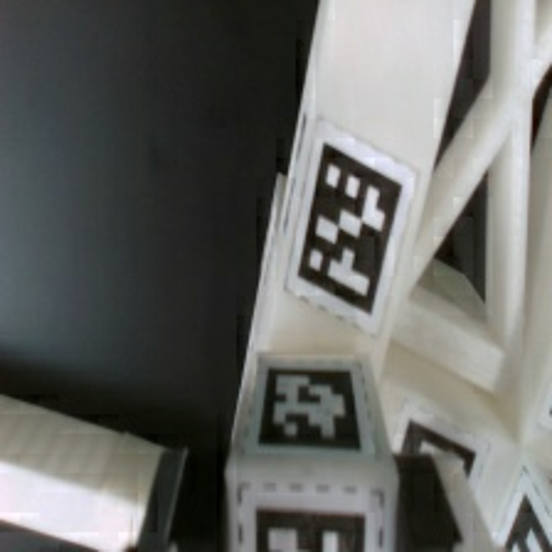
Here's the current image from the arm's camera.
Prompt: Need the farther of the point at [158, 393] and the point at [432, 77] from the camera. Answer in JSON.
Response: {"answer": "point at [158, 393]"}

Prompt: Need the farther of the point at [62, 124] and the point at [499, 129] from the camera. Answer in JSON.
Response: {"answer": "point at [62, 124]"}

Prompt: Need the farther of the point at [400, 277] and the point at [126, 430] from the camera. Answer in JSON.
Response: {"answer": "point at [126, 430]"}

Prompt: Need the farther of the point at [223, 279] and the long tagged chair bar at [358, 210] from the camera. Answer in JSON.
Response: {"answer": "point at [223, 279]"}

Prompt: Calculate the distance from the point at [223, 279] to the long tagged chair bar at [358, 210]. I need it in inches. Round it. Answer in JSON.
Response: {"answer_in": 5}

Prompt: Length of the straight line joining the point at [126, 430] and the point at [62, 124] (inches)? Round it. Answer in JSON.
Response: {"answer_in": 4}

